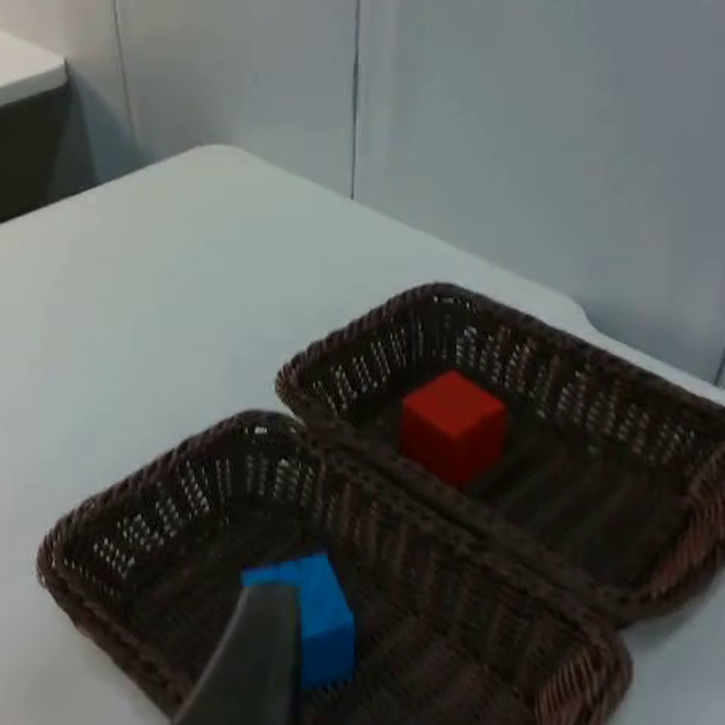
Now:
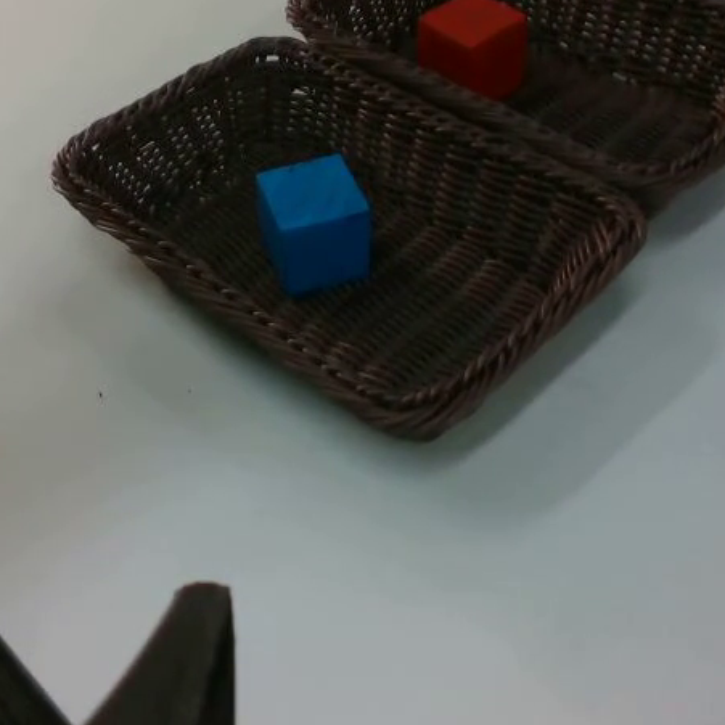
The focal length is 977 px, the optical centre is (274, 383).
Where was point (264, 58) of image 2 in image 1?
[252, 430]
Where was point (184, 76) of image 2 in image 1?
[174, 451]
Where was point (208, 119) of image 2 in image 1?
[195, 488]
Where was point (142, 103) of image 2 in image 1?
[131, 481]
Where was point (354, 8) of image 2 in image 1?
[340, 373]
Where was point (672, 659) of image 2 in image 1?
out of view
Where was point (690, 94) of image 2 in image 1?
[665, 477]
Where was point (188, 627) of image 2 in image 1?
on the gripper
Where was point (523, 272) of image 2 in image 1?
[509, 683]
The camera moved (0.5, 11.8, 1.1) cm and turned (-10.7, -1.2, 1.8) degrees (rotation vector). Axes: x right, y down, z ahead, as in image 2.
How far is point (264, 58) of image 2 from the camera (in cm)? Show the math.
Match in image 1: (252, 430)
Lens distortion: small
Corrected for the turn = (252, 430) rotated by (10.7, 1.2, -1.8) degrees = (271, 247)
Disparity in y = 247 − 58 = 189 px
Pixels from centre = 247 − 383 = -136 px
Depth = (focal length × move down − pixels from centre × move ahead) ÷ disparity = (977 × 11.8 − (-136) × 1.1) ÷ 189 = (11528.6 − (-149.6)) ÷ 189 = 11678.2 ÷ 189 = 61.8 cm
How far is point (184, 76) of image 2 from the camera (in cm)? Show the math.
Match in image 1: (174, 451)
Lens distortion: small
Corrected for the turn = (174, 451) rotated by (10.7, 1.2, -1.8) degrees = (194, 271)
Disparity in y = 271 − 76 = 195 px
Pixels from centre = 271 − 383 = -112 px
Depth = (focal length × move down − pixels from centre × move ahead) ÷ disparity = (977 × 11.8 − (-112) × 1.1) ÷ 195 = (11528.6 − (-123.2)) ÷ 195 = 11651.8 ÷ 195 = 59.8 cm
